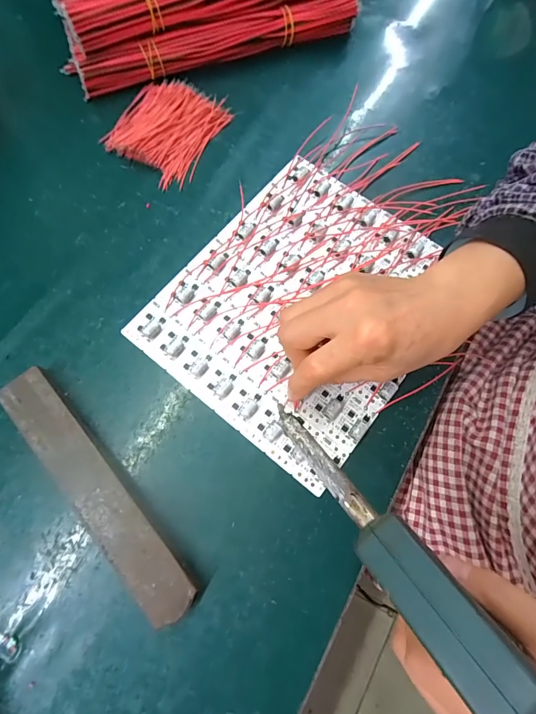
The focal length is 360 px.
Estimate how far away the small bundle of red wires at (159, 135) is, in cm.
35.2
